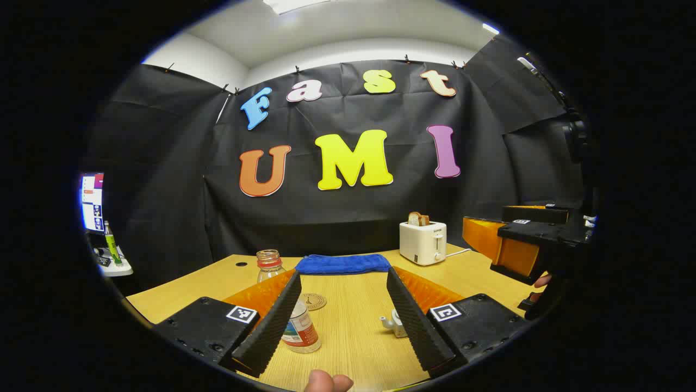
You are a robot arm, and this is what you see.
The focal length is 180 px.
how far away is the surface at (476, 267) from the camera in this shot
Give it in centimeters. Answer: Around 38.3cm.
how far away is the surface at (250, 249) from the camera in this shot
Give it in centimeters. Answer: Around 74.5cm.
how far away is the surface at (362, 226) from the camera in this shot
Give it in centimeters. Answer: Around 71.1cm.
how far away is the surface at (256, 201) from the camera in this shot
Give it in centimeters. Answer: Around 74.2cm.
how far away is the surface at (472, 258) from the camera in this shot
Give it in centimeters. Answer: Around 45.1cm.
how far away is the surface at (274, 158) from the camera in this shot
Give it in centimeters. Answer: Around 77.9cm.
